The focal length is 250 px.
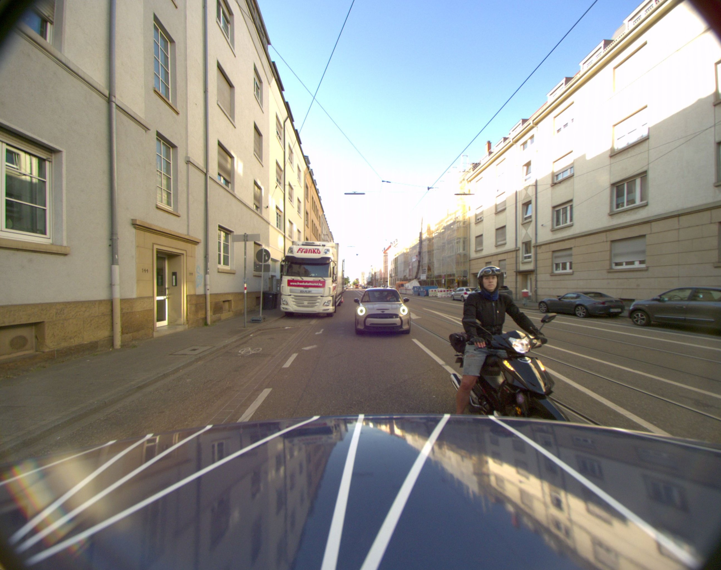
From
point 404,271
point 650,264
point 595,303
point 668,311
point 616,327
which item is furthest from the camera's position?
point 404,271

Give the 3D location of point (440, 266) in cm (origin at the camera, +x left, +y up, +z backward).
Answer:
(-1124, 300, -3626)

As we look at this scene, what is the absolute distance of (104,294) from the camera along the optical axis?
541cm

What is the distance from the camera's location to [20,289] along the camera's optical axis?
4.05 m

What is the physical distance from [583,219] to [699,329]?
1042cm

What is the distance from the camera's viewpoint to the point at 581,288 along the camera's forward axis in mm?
16184

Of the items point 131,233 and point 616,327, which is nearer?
point 131,233

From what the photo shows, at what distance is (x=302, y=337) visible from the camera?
8244 mm

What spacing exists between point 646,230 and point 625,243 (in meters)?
1.29

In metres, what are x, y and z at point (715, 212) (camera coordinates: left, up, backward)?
(-14.28, 3.05, -10.24)

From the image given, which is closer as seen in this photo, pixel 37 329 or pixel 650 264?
pixel 37 329

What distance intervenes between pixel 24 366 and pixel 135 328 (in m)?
2.04

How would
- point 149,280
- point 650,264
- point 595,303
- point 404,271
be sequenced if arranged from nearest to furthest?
point 149,280, point 595,303, point 650,264, point 404,271

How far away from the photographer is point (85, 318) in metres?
4.98

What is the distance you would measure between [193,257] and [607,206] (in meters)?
21.0

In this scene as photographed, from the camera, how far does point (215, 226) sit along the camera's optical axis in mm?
9800

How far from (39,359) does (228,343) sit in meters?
3.30

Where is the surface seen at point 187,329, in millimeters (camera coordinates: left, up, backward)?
(5596, -1354, -8134)

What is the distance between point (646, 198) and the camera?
41.7ft

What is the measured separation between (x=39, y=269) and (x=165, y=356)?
8.28ft

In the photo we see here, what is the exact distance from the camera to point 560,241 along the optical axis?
17.7 m

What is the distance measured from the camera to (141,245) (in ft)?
20.8

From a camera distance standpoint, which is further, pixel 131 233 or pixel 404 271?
pixel 404 271
